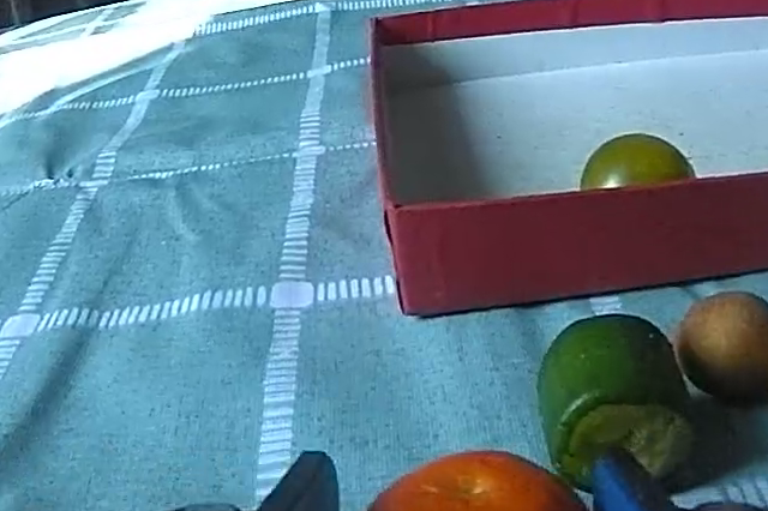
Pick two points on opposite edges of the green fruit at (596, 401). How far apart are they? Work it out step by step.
True size ≈ 3.1 cm
Endpoints: (539, 410), (686, 388)
Apparent size = √((686 - 539)² + (410 - 388)²) = 149 px
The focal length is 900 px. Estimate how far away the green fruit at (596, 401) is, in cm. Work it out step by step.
Distance from the camera = focal length · true size / apparent size = 900 · 3.1 / 149 = 18.7 cm
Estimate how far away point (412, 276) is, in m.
0.238
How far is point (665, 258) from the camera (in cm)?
24.4
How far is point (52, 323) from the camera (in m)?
0.258
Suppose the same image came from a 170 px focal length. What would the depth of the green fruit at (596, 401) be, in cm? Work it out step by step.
Distance from the camera = focal length · true size / apparent size = 170 · 3.1 / 149 = 3.5 cm
